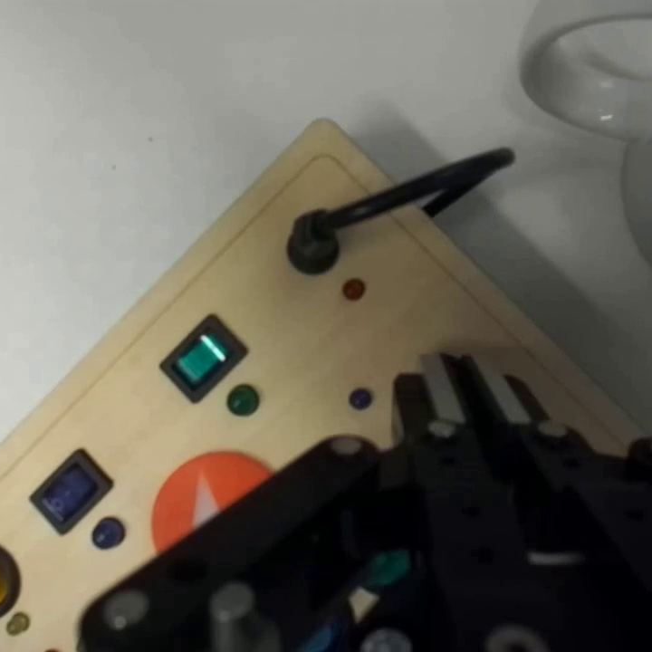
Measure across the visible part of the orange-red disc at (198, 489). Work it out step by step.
Physical span ~ 3.4 cm
Edge pixels: (151, 522), (248, 455)
Apparent span = sqrt((248 - 151)**2 + (522 - 455)**2) = 118 px
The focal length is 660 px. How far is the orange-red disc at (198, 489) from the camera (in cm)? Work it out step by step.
Depth = focal length * physical span / apparent span = 660 * 3.4 / 118 = 19.0 cm
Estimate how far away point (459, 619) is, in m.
0.076
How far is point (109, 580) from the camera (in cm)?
18.8
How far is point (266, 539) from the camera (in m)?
0.096
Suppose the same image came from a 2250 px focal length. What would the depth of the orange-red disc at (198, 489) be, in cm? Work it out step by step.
Depth = focal length * physical span / apparent span = 2250 * 3.4 / 118 = 64.8 cm
